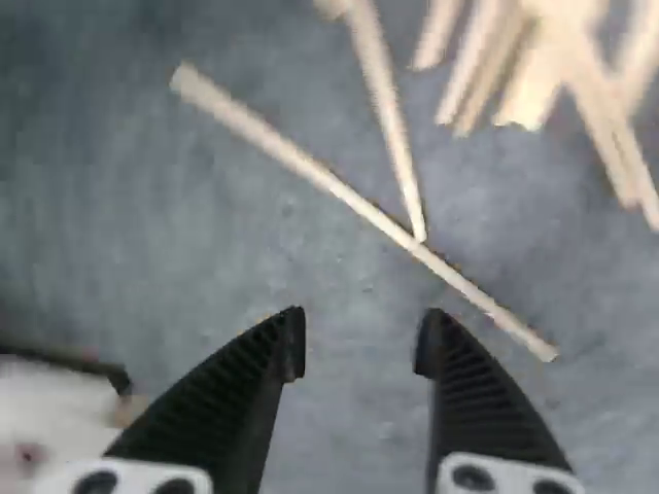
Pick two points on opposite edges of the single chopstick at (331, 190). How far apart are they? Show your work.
Physical span ≈ 19.8 cm
Edge pixels: (174, 72), (554, 358)
Span in the image = √((554 - 174)² + (358 - 72)²) = 476 px
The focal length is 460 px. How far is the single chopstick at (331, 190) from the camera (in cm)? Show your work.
Distance from the camera = focal length × physical span / span in the image = 460 × 19.8 / 476 = 19.1 cm
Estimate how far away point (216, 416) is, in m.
0.089
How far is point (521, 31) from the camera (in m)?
0.155
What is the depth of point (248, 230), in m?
0.187
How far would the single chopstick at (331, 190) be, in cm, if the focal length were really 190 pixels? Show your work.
Distance from the camera = focal length × physical span / span in the image = 190 × 19.8 / 476 = 7.9 cm
